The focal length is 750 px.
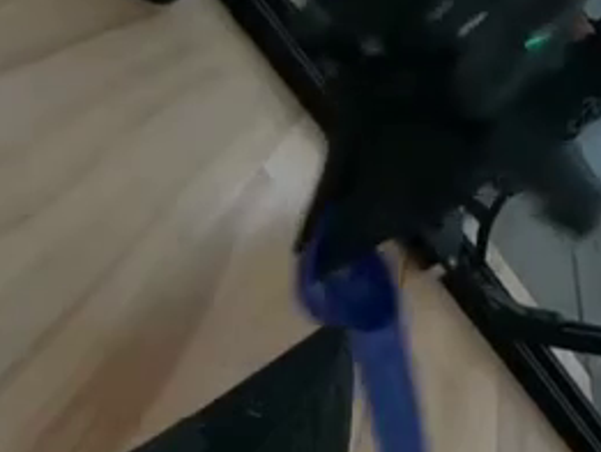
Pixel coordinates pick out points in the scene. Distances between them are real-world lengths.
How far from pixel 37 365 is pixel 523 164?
0.628 feet

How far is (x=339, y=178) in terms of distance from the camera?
32.9 cm

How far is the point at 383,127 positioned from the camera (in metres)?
0.31

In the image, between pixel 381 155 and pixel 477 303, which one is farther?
pixel 477 303

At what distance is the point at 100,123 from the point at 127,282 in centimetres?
9.1

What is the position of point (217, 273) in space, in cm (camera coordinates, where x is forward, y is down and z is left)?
(40.4, 2.5, 4.1)

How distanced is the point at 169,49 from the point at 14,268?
0.713 ft

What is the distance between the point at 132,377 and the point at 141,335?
2.2 centimetres

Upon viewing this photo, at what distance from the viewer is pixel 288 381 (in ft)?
0.28

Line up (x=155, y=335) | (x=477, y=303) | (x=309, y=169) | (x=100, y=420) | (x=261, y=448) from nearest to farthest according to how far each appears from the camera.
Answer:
(x=261, y=448) → (x=100, y=420) → (x=155, y=335) → (x=309, y=169) → (x=477, y=303)

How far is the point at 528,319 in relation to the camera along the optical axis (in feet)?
2.07

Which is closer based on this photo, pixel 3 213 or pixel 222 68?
pixel 3 213

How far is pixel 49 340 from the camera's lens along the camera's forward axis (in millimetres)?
303

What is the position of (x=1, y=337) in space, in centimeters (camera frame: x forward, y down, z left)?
(28.8, 4.0, 10.4)

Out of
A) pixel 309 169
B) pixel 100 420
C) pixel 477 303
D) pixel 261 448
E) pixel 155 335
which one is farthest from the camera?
pixel 477 303

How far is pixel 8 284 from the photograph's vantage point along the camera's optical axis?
30.2 centimetres

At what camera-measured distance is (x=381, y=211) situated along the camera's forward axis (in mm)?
316

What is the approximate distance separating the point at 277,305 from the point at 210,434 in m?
0.36

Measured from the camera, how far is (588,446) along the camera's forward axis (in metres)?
0.67

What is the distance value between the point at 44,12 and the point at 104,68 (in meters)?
0.04

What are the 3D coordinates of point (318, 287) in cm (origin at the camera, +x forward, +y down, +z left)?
(32.8, 2.7, -0.9)

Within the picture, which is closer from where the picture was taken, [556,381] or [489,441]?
[489,441]

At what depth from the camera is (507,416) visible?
1.981ft
